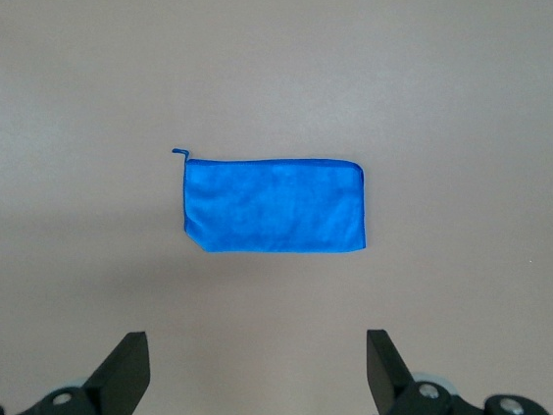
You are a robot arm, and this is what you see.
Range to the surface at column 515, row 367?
Approximately 64.0 cm.
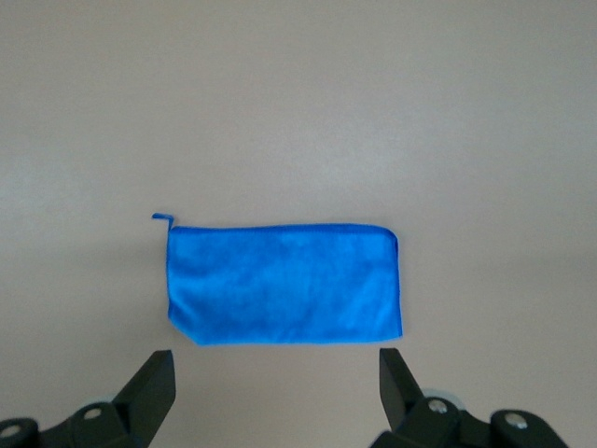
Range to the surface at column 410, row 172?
Approximately 43.5 cm.
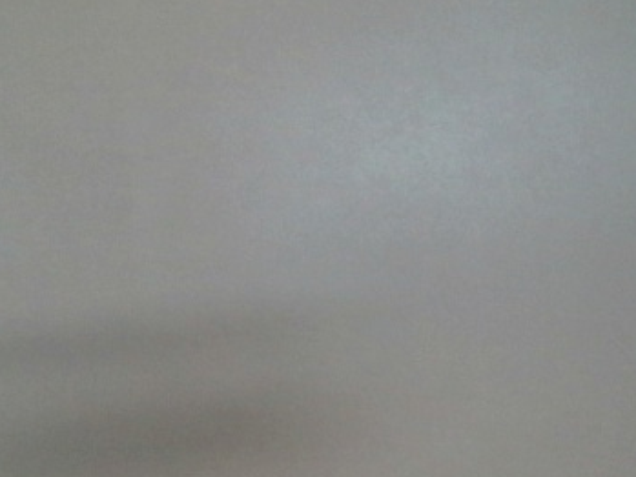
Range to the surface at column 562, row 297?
Approximately 60.8 cm.
